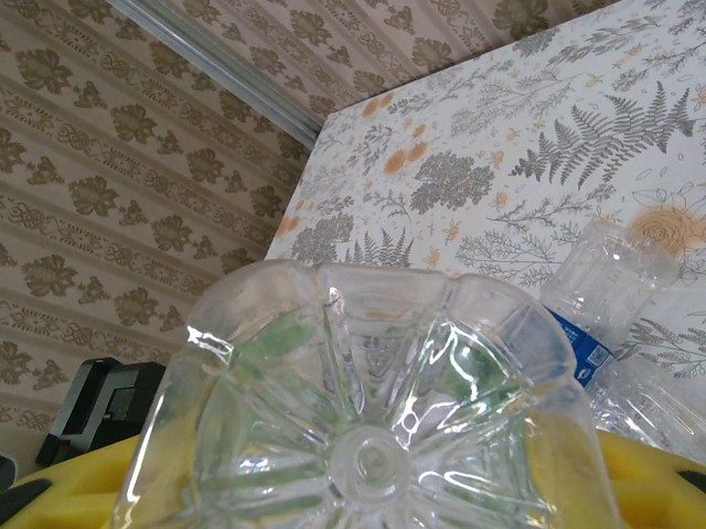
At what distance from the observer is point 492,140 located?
49.3 cm

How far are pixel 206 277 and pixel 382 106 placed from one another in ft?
1.45

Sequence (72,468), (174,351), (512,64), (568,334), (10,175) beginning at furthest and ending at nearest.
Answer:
(174,351) → (10,175) → (512,64) → (568,334) → (72,468)

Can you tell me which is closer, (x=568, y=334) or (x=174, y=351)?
(x=568, y=334)

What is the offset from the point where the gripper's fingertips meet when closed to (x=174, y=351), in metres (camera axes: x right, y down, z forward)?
(-0.328, 0.121, 0.680)

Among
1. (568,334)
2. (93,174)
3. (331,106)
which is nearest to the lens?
(568,334)

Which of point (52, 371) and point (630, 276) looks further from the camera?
point (52, 371)

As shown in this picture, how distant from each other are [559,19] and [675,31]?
154mm

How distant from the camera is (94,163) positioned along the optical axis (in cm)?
68.9

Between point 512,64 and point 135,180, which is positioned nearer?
point 512,64

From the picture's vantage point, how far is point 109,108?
70.1cm

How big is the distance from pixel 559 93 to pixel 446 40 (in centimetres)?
21.4

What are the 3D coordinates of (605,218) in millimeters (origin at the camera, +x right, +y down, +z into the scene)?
(207, -38, 355)

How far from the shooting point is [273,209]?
891mm

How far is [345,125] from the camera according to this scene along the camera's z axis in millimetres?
794

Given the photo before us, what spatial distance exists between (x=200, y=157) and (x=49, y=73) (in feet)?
0.82

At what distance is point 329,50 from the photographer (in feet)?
2.28

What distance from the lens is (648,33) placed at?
40.0 centimetres

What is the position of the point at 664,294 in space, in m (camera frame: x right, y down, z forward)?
(0.218, 0.022, 0.301)

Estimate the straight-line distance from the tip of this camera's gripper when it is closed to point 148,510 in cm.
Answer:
4.7

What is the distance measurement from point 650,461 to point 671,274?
0.30 metres

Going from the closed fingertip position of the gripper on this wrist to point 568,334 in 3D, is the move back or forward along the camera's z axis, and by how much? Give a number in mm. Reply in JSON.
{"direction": "forward", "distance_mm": 186}

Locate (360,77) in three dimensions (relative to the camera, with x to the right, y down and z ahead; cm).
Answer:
(0.7, -31.8, 73.1)

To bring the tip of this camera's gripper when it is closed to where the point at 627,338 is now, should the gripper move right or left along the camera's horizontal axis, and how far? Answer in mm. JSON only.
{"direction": "right", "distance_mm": 194}

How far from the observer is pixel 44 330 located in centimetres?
65.2

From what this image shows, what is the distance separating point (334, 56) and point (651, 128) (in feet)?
1.64

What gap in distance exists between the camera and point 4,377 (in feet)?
2.04
